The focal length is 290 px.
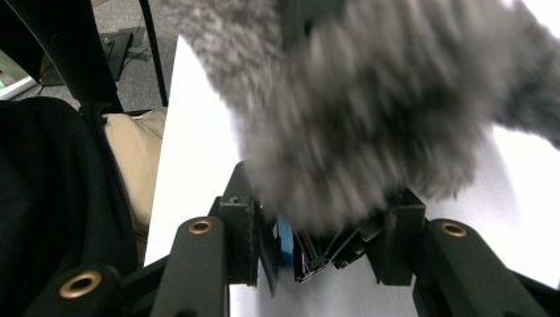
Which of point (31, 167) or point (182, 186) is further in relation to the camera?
point (31, 167)

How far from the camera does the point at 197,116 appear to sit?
0.156 metres

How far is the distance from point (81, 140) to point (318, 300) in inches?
9.40

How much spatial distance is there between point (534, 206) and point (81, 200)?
27.2 centimetres

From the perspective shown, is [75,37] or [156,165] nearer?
[156,165]

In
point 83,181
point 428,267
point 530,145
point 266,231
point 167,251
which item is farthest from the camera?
point 83,181

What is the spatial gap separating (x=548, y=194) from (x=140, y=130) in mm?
292

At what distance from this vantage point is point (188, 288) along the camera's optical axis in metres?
0.048

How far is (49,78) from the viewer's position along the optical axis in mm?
1084

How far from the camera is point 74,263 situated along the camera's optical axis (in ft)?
0.600

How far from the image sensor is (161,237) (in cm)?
12.2

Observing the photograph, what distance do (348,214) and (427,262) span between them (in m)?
0.020

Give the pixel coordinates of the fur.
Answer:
(370, 112)

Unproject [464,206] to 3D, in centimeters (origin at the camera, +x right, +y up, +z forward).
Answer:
(8.1, -2.1, 12.5)

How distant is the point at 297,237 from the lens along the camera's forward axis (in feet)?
0.269

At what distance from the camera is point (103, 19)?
1333mm

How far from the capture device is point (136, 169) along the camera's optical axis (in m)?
0.252

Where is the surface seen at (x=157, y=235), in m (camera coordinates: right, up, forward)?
(-0.052, -0.033, 0.123)
